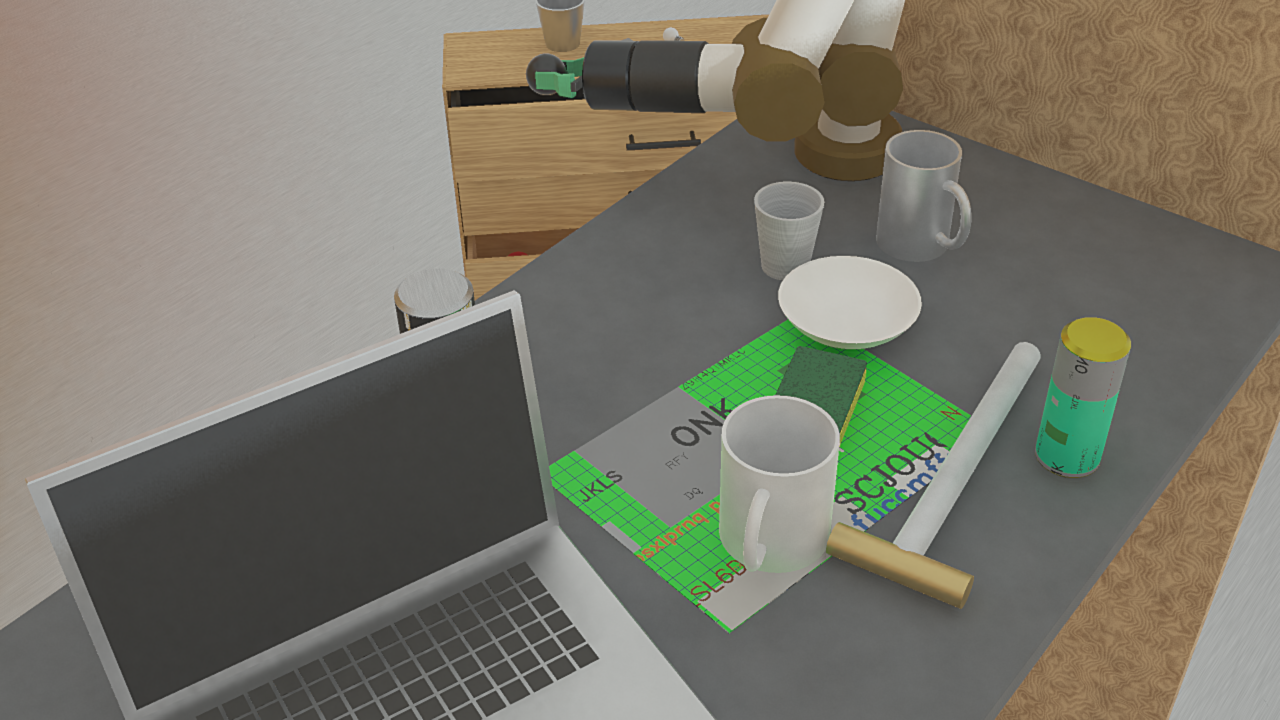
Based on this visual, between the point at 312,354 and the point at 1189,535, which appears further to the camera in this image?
the point at 312,354

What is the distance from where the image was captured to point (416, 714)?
997 mm

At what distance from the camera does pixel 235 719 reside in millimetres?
996

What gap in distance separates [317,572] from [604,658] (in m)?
0.216

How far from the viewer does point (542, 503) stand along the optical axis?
111.4 centimetres

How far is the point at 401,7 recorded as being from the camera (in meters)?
3.876

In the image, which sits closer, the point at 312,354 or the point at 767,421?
the point at 767,421

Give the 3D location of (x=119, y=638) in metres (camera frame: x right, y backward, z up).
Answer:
(-0.351, -0.962, -0.188)

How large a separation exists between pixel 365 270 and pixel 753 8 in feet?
4.761

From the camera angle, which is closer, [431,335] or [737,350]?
[431,335]

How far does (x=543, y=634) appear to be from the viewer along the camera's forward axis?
1.047 m

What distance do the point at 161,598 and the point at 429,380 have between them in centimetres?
23.3

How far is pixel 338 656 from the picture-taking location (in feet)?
3.396

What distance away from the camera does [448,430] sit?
103.6cm

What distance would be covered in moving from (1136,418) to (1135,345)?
101 mm

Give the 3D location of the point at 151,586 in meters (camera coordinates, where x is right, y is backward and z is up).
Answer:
(-0.328, -0.958, -0.152)

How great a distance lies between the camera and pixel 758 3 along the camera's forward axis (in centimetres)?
385.8
